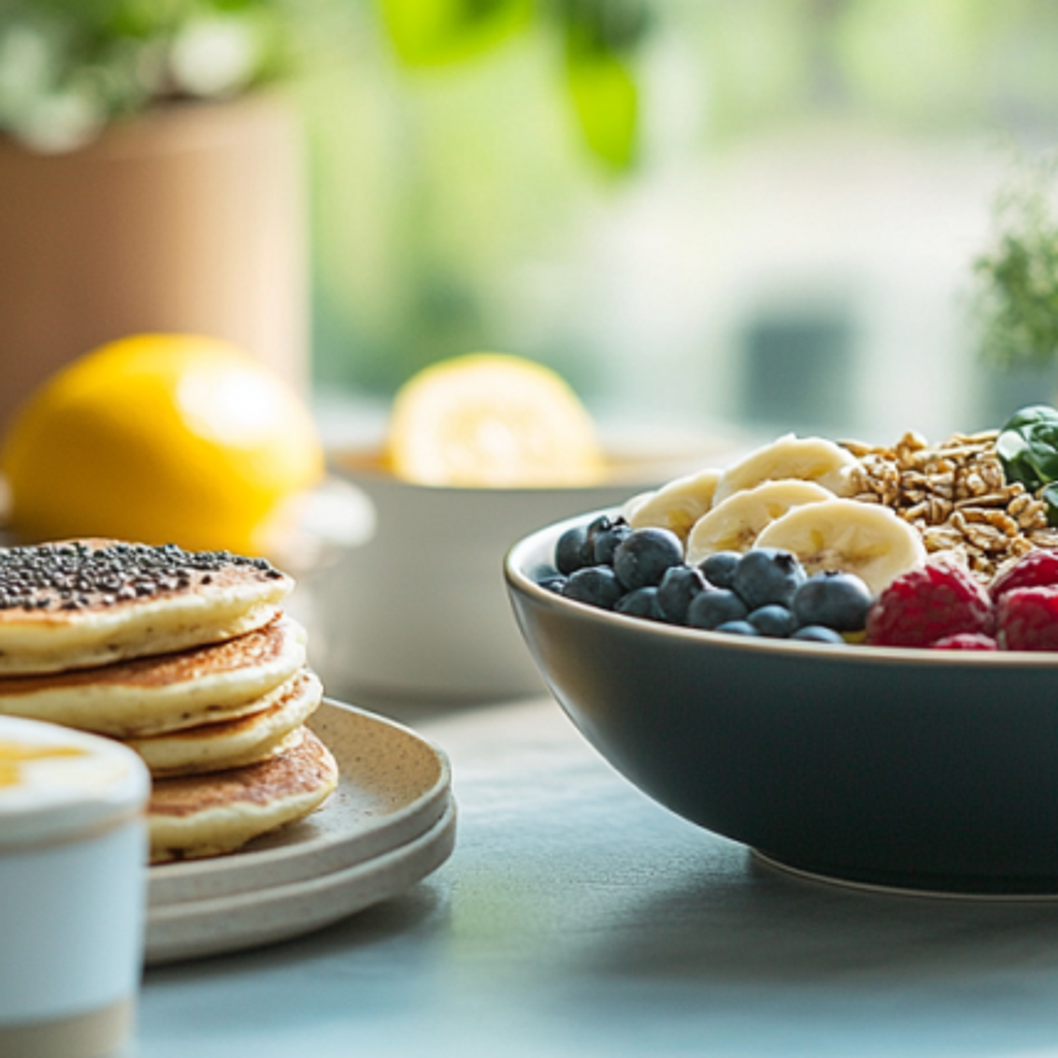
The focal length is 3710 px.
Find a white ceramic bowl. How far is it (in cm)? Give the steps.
Pixel: (455, 573)
Opposite edges: (311, 664), (726, 437)
Apparent size = √((726 - 311)² + (664 - 437)²) = 473 px
True size ≈ 10.8 cm
Depth = focal length · true size / apparent size = 3710 · 10.8 / 473 = 84.7 cm
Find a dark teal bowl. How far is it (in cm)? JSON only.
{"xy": [1007, 738], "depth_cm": 63.1}
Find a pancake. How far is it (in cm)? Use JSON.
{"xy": [35, 694], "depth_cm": 63.3}
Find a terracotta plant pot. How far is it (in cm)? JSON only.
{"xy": [45, 245], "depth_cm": 105.1}
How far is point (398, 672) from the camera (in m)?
0.856
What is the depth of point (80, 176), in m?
1.049
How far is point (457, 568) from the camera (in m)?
0.846
